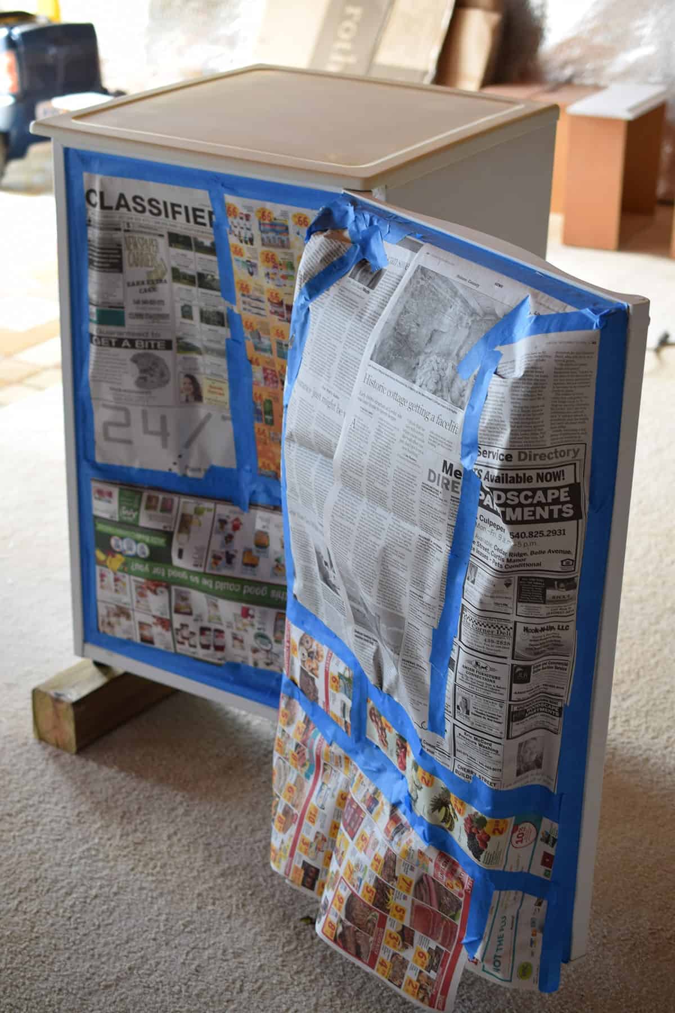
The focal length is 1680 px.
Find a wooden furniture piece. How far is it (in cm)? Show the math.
Location: (611, 163)
Endpoints: (593, 246), (629, 84)
Size in pixels = √((629 - 593)² + (246 - 84)²) = 166 px
Actual size ≈ 45.5 cm
Depth = focal length · actual size / size in pixels = 1680 · 45.5 / 166 = 460.5 cm
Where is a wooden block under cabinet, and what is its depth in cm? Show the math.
Location: (89, 703)
Endpoints: (32, 720), (170, 687)
Size in pixels = √((170 - 32)² + (720 - 687)²) = 142 px
Actual size ≈ 20.7 cm
Depth = focal length · actual size / size in pixels = 1680 · 20.7 / 142 = 244.9 cm
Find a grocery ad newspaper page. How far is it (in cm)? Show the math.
Location: (190, 574)
Endpoints: (93, 514), (283, 629)
Size in pixels = √((283 - 93)² + (629 - 514)²) = 222 px
Actual size ≈ 30.7 cm
Depth = focal length · actual size / size in pixels = 1680 · 30.7 / 222 = 232.3 cm
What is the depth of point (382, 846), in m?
1.910
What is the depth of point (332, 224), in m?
1.873
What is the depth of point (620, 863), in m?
2.247
